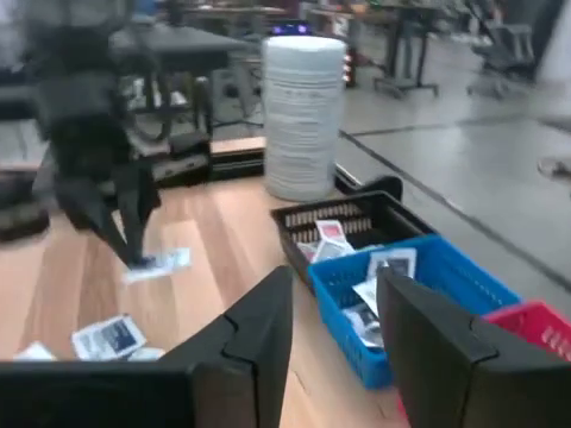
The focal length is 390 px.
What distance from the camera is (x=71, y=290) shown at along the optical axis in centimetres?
39.9

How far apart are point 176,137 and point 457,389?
319mm

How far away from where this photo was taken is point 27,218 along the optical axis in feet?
1.03

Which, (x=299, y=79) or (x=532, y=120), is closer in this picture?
(x=299, y=79)

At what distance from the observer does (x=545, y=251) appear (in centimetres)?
194.8

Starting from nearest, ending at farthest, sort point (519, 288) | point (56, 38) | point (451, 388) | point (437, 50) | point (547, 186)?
1. point (451, 388)
2. point (56, 38)
3. point (519, 288)
4. point (547, 186)
5. point (437, 50)

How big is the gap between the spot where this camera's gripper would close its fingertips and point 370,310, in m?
0.26

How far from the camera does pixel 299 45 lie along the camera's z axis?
48.2cm

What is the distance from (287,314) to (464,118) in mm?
4403

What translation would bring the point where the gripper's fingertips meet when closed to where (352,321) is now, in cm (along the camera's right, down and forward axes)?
(4.6, 7.7, 23.3)

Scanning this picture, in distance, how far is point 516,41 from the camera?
183.90 inches

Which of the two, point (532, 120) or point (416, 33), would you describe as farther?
point (416, 33)

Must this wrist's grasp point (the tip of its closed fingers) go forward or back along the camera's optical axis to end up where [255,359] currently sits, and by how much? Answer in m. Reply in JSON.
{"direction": "back", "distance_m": 0.049}

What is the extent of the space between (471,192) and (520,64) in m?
3.36

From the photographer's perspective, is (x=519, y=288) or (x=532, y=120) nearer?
(x=519, y=288)

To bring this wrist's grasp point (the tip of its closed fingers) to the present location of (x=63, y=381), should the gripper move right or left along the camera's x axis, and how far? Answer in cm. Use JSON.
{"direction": "left", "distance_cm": 3.5}

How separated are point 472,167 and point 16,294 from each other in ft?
9.99

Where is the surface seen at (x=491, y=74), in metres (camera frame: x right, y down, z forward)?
(2.700, -1.826, 4.929)

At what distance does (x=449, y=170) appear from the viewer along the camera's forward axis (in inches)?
110.80

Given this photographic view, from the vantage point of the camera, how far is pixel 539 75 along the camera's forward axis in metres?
4.78

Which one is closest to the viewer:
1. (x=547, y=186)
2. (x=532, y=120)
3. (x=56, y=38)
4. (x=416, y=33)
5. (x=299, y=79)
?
(x=56, y=38)

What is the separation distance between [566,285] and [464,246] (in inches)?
18.59

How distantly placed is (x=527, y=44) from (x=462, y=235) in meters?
3.98

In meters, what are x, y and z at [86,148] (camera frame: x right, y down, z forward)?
(-0.159, -0.053, 0.314)

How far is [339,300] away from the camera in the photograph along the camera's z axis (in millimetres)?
372

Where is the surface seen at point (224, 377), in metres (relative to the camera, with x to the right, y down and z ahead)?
(-0.007, 0.018, 0.044)

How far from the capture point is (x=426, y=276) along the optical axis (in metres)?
0.40
